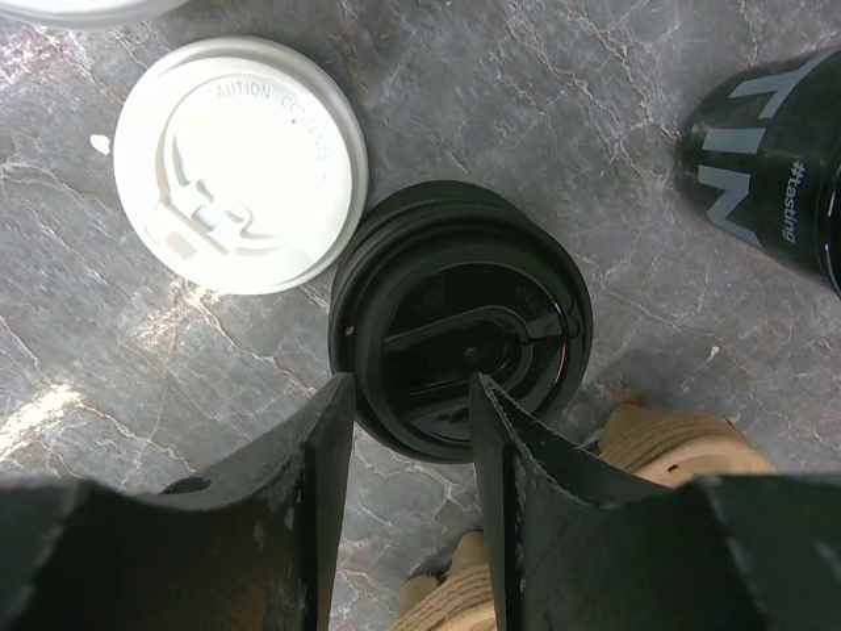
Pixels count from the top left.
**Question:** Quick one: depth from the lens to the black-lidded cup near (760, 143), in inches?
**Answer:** 6.3

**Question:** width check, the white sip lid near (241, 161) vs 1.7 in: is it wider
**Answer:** yes

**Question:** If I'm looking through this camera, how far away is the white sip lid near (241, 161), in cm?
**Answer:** 17.4

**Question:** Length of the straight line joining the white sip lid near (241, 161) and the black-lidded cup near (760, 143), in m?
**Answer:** 0.169

